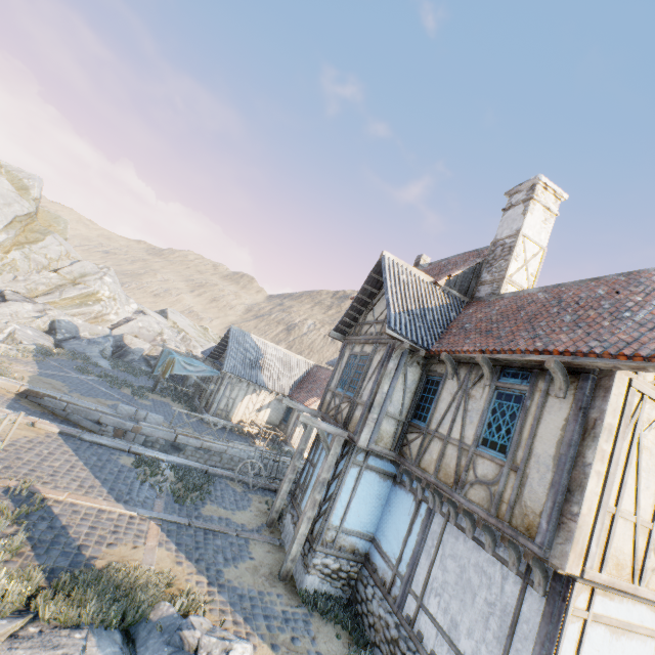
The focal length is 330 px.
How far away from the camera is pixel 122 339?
30578 mm

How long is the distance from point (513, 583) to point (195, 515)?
846cm

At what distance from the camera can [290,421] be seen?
23.0m

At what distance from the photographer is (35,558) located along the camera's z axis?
6188 millimetres

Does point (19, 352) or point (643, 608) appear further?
point (19, 352)

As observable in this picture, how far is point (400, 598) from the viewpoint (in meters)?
7.42

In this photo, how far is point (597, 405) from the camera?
16.6 feet

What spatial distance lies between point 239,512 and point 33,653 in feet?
23.3

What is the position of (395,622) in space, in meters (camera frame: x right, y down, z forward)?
(1.48, 6.42, 7.12)

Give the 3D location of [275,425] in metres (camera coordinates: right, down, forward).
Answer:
(-3.78, 7.14, 23.92)

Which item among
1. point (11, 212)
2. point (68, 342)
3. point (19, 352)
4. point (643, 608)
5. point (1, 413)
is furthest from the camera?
point (11, 212)

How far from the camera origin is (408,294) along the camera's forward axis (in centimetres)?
1038

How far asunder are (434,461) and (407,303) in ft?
14.7

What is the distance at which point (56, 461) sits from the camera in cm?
966

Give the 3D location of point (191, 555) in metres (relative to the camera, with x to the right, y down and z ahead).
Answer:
(-3.35, 5.62, 8.09)

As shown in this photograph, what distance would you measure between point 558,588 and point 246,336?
71.5ft

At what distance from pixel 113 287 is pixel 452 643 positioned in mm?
36182

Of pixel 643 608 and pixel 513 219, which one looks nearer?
pixel 643 608

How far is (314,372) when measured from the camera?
26266mm

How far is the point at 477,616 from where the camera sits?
5.81m

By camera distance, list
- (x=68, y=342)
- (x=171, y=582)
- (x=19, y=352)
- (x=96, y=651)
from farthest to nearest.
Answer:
(x=68, y=342) > (x=19, y=352) > (x=171, y=582) > (x=96, y=651)

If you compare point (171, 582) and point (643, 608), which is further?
point (171, 582)

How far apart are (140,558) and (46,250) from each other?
3395cm
